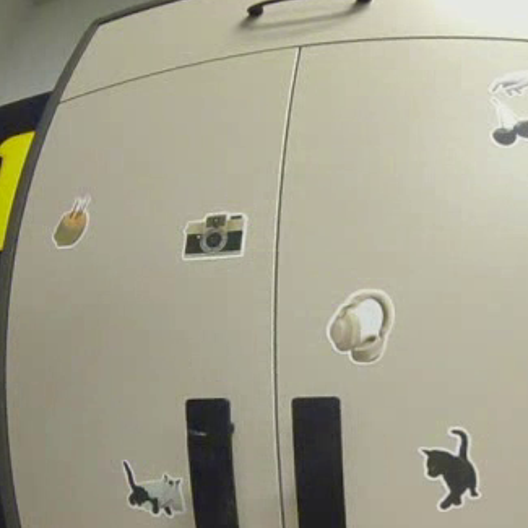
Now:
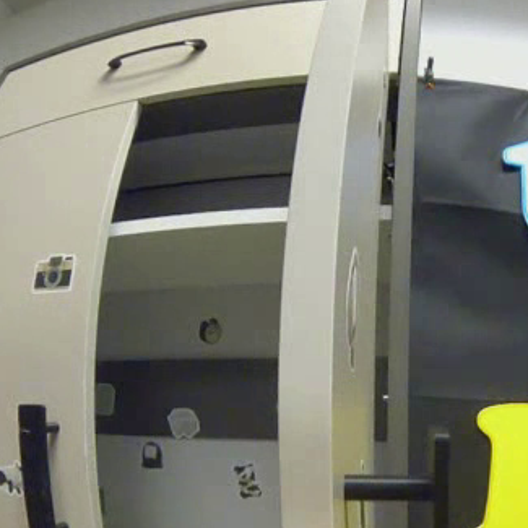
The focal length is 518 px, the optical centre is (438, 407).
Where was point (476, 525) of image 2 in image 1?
out of view
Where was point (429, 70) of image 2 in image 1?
hidden
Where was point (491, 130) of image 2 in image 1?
out of view
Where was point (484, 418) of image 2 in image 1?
out of view
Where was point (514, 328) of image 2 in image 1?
out of view
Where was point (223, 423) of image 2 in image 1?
hidden
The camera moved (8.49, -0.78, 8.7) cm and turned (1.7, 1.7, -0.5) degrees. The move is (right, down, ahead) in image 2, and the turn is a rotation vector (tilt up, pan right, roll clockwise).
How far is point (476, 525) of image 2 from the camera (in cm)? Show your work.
Same point in image 1: out of view, so can't triangulate
Estimated depth ≈ 86.6 cm
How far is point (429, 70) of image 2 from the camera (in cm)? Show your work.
Same point in image 1: hidden, so can't triangulate
Estimated depth ≈ 92.4 cm
